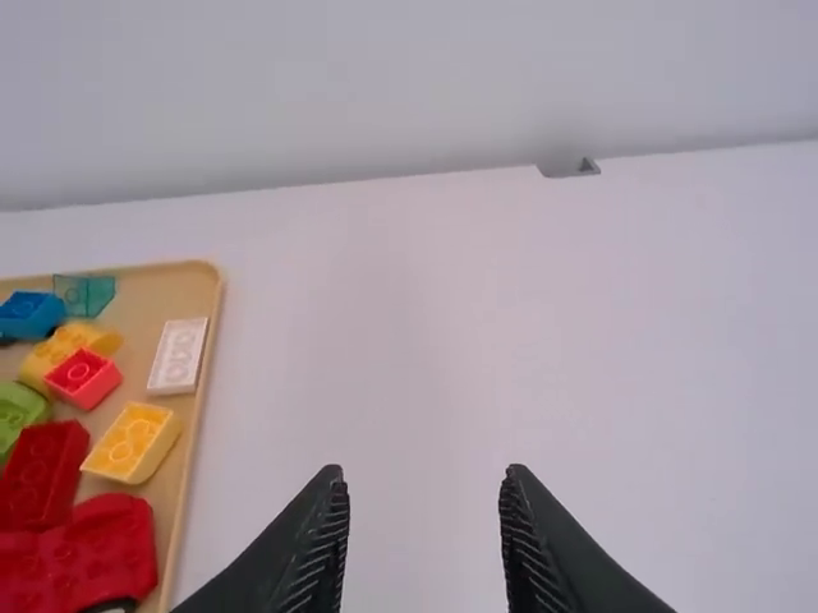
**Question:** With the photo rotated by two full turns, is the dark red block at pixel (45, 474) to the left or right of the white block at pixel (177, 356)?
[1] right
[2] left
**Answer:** [2]

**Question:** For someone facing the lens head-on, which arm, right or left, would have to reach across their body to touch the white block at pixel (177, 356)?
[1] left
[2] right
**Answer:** [1]

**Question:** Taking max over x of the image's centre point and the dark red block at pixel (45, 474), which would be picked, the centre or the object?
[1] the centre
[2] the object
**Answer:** [1]

